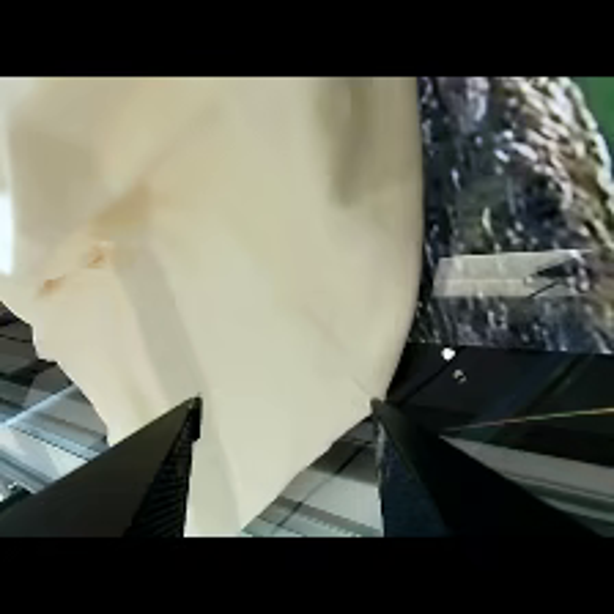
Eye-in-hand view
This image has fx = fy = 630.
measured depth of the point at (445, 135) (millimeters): 191
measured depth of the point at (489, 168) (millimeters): 185
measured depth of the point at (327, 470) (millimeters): 305
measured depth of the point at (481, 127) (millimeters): 182
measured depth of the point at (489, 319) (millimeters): 208
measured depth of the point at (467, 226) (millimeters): 198
